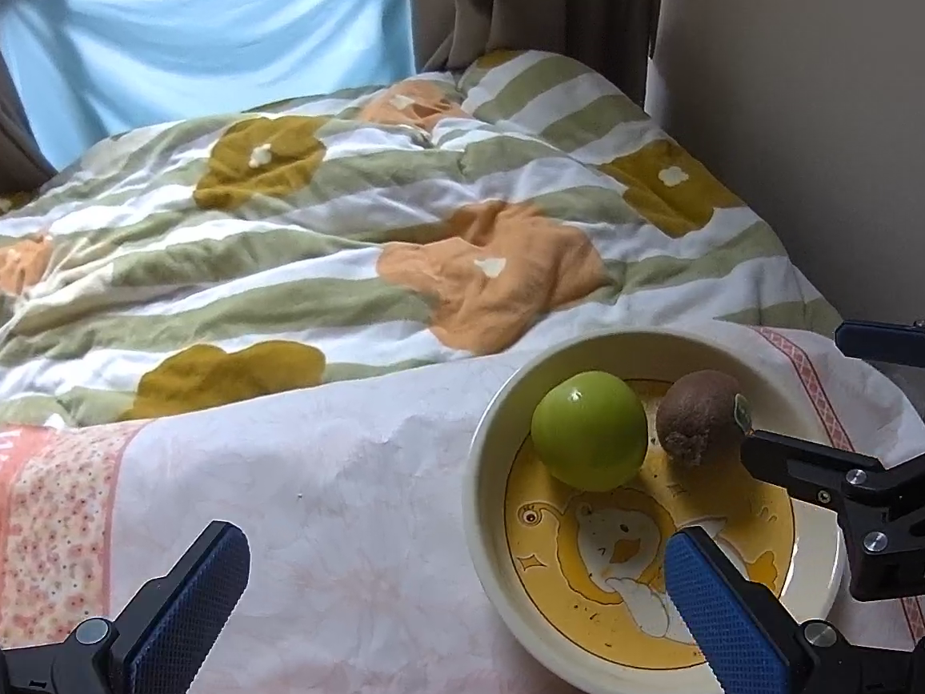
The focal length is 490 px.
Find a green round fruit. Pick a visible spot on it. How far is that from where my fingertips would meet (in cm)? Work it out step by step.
Where the fingertips would meet: at (456, 515), depth ≈ 13.1 cm
Green round fruit: at (591, 423), depth ≈ 21.1 cm
Ahead = object depth - fingertip depth = 21.1 - 13.1 = 8.0 cm
Right of the fingertips ≈ 5.9 cm
Down from the fingertips ≈ -1.9 cm
Total distance = √(ahead² + right² + down²) = √(8.0² + 5.9² + (-1.9)²) = 10.1 cm
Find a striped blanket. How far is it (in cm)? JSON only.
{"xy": [498, 206], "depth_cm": 66.7}
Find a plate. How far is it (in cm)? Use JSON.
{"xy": [570, 563], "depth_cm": 21.6}
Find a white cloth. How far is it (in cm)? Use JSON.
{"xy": [365, 643], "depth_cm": 20.1}
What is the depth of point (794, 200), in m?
0.747
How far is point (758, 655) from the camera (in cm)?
6.4
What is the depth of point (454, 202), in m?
0.664
